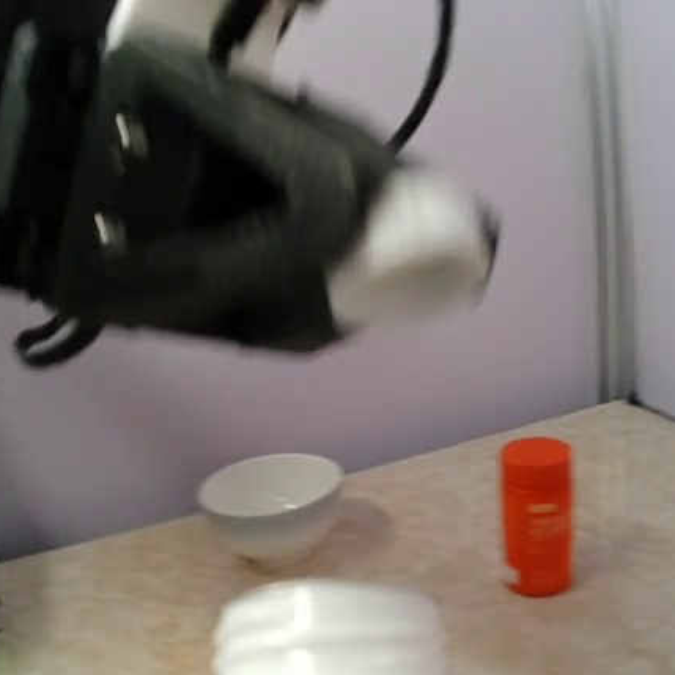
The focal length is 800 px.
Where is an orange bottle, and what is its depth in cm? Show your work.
Location: (537, 464)
Edge pixels: (536, 438), (536, 595)
Apparent size = 595 - 438 = 157 px
True size ≈ 11.5 cm
Depth = focal length * true size / apparent size = 800 * 11.5 / 157 = 58.6 cm
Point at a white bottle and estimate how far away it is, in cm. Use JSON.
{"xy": [329, 667], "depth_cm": 7.3}
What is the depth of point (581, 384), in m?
0.96
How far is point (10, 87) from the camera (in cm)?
17.3
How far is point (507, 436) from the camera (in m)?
0.85
